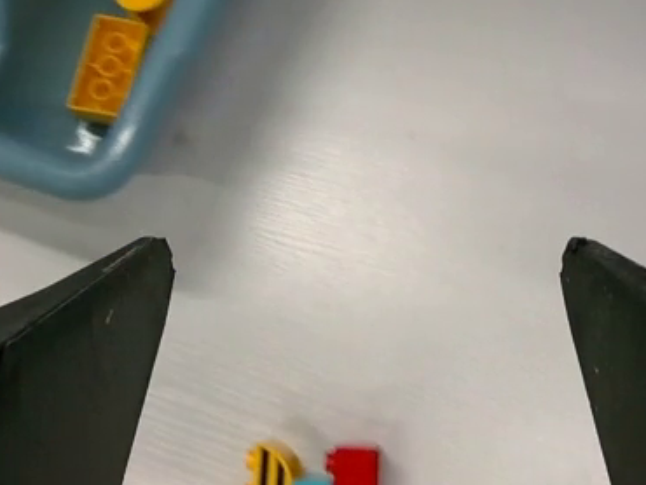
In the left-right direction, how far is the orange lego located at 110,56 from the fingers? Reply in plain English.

With respect to the gripper tips, the lateral displacement of the orange lego located at 110,56 is 15.2 cm left.

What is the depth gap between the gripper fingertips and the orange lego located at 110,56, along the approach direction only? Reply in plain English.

The forward distance from the fingertips along the approach axis to the orange lego located at 110,56 is 23.2 cm.

